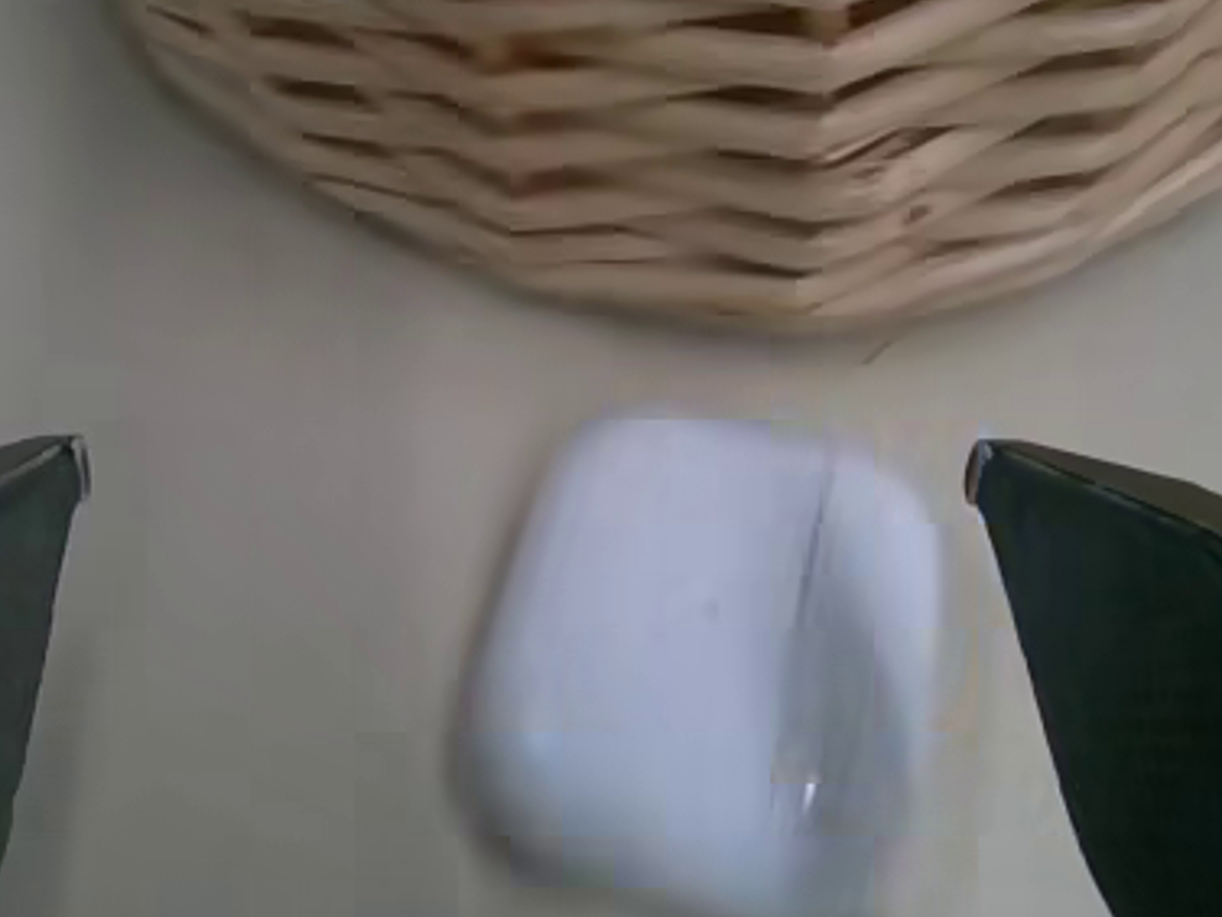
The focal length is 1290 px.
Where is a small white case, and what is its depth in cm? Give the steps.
Position in the image: (700, 717)
Endpoints: (497, 607), (932, 731)
Size in pixels = √((932 − 497)² + (731 − 607)²) = 452 px
Actual size ≈ 5.0 cm
Depth = focal length × actual size ÷ size in pixels = 1290 × 5.0 ÷ 452 = 14.3 cm
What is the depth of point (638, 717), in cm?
14.0
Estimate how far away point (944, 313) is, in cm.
16.8
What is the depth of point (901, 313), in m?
0.153
